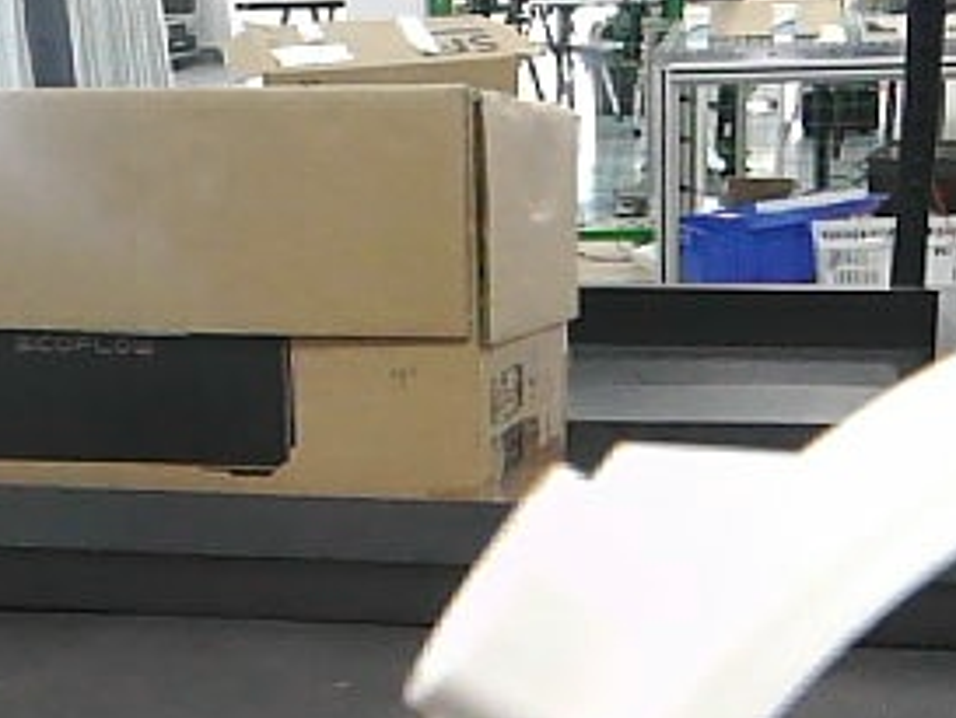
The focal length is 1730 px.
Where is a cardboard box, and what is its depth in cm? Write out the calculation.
Position in the image: (222, 288)
Endpoints: (129, 92), (129, 485)
Span in the image = 485 - 92 = 393 px
Physical span: about 21.5 cm
Depth = focal length * physical span / span in the image = 1730 * 21.5 / 393 = 94.6 cm
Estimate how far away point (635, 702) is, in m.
0.09
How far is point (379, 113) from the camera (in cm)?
89.1
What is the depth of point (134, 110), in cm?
92.1
